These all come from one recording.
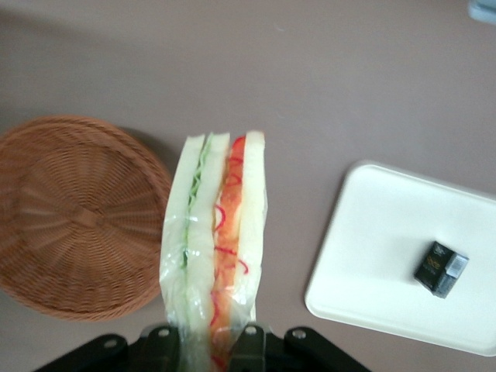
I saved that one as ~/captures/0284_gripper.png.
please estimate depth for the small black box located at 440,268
18.0 inches
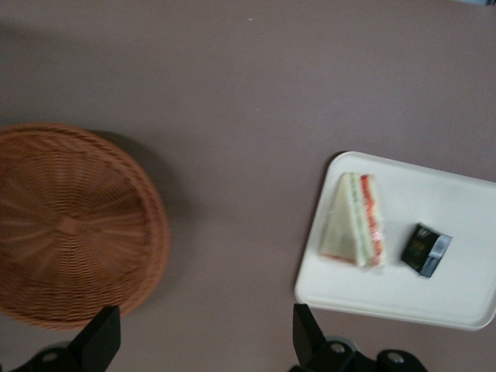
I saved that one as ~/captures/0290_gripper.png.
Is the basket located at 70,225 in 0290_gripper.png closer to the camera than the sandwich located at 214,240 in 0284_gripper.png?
no
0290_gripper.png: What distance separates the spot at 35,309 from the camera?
17.1 inches
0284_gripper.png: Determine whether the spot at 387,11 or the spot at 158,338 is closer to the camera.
the spot at 158,338
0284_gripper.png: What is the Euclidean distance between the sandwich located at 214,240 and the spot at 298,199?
13.7 inches
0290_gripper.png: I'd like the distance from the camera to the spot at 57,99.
16.1 inches
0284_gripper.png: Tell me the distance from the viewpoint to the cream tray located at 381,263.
19.3 inches
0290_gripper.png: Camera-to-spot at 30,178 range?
16.4 inches
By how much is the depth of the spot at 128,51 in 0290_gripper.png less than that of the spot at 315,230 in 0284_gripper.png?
2.9 inches
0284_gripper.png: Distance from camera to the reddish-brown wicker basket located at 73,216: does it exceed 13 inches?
yes
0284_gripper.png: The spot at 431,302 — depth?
20.1 inches
